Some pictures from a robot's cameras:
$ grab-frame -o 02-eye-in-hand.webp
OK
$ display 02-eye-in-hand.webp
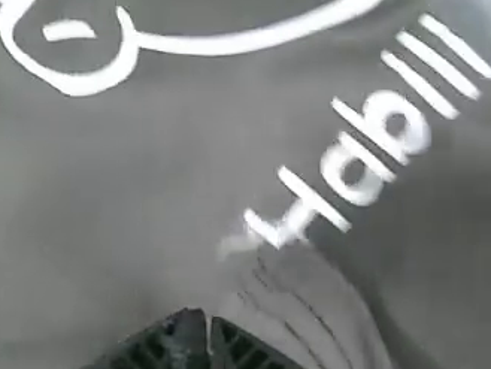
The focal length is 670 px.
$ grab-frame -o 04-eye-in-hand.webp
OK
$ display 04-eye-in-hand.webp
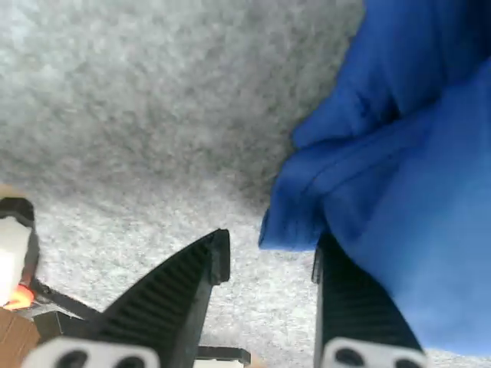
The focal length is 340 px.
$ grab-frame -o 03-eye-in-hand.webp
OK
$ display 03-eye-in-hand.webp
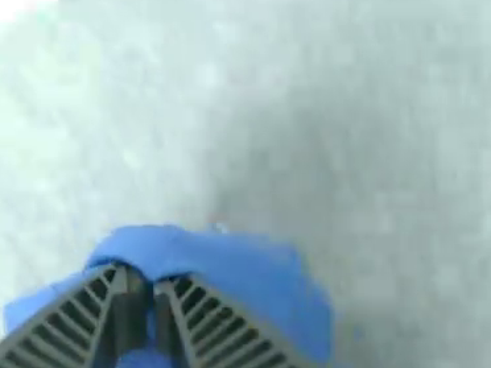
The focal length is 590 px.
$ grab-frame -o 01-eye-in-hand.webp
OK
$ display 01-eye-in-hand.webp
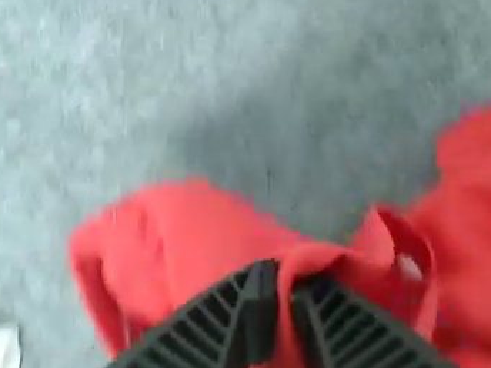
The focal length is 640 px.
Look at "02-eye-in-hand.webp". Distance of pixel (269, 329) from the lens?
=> 171 millimetres
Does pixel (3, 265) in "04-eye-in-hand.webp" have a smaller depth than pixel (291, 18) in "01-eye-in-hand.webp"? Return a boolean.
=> true
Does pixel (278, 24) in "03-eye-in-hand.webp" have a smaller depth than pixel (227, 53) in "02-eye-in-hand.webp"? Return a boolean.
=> false
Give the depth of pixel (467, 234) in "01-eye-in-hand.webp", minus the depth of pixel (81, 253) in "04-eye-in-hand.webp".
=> 81 millimetres
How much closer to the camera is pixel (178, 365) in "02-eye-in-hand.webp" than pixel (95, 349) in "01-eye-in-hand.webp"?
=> 208 millimetres
